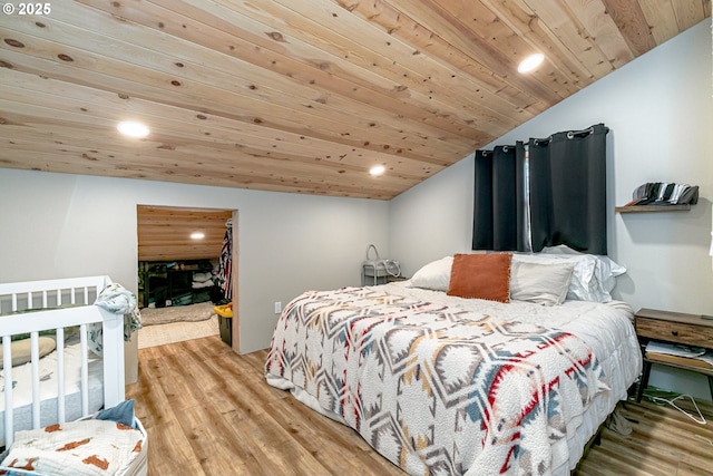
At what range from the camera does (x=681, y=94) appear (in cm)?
238

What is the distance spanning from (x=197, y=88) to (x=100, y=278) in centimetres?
155

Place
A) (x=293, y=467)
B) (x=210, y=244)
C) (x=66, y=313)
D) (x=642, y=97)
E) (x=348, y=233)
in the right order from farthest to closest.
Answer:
(x=210, y=244)
(x=348, y=233)
(x=642, y=97)
(x=293, y=467)
(x=66, y=313)

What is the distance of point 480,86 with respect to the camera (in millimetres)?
2414

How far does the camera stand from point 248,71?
181 cm

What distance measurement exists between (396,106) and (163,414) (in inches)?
108

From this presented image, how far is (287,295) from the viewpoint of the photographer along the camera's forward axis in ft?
12.0

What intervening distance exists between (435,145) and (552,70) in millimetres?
1094

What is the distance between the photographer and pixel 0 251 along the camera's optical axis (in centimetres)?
224

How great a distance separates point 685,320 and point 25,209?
4.65 m

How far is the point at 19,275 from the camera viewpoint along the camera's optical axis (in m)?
2.30

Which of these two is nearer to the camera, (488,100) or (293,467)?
(293,467)

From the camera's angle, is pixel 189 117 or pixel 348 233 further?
pixel 348 233

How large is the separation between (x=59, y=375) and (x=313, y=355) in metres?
1.32

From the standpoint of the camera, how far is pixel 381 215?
182 inches

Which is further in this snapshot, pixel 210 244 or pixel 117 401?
pixel 210 244

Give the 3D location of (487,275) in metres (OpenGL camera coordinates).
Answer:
(1.08, -0.31, -2.65)

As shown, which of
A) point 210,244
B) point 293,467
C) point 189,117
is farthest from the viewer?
point 210,244

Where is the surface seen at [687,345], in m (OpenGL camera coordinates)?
(2.19, -0.71, -2.12)

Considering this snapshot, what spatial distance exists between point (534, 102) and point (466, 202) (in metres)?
1.20

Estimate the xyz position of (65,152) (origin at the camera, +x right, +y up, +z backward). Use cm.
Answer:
(-198, 58, -218)

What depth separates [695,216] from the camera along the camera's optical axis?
2309 mm

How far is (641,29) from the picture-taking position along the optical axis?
2229 millimetres
